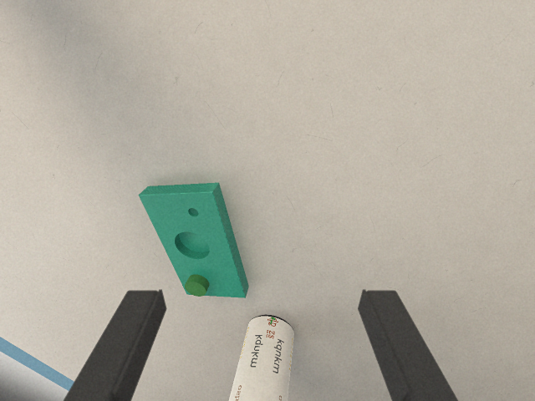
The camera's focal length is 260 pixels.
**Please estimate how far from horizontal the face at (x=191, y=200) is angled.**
0 deg.

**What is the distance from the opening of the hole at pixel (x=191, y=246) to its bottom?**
1.1 centimetres.

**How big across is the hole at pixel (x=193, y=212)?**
1.1 centimetres.

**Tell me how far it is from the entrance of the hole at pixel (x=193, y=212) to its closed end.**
0.4 centimetres.

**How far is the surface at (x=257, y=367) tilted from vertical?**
0 deg.

